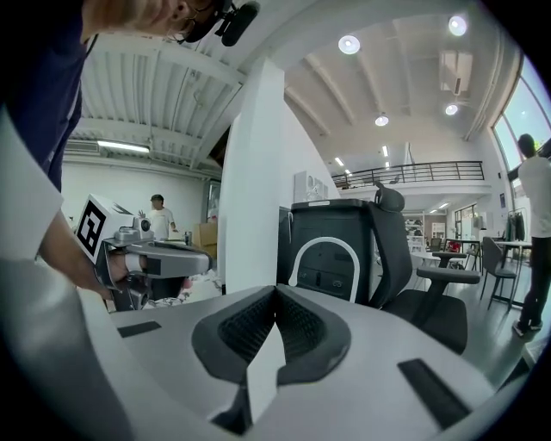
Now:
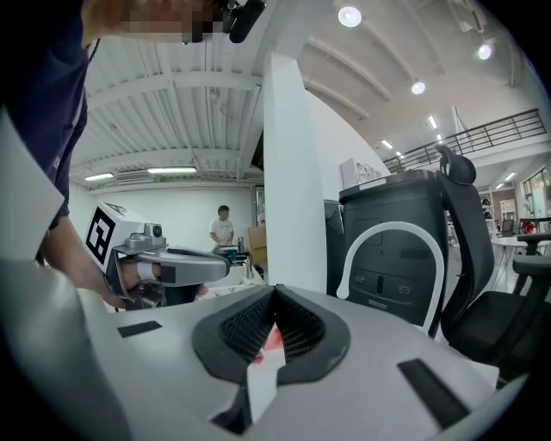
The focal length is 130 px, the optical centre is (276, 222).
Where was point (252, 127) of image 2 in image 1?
[221, 119]
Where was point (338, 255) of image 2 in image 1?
[284, 255]
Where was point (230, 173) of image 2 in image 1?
[183, 160]
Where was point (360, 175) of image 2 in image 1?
[310, 193]
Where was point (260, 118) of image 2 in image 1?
[232, 114]
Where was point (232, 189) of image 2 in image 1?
[182, 178]
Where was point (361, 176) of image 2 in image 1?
[311, 194]
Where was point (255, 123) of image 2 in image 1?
[224, 117]
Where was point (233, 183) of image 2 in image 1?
[185, 172]
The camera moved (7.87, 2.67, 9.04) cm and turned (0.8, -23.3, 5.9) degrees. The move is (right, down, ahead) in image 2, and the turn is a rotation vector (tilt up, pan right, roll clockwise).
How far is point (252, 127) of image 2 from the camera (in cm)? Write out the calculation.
Same point in image 1: (221, 119)
Lens distortion: too large to triangulate
Depth by eye ~ 166.8 cm
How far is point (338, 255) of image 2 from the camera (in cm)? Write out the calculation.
Same point in image 1: (284, 255)
Lens distortion: small
With the camera's turn undone = (284, 255) rotated by (-0.8, 23.3, -5.9) degrees = (346, 257)
Shift in x = 346 - 338 = 8 px, too small to triangulate
Depth by eye ~ 94.6 cm
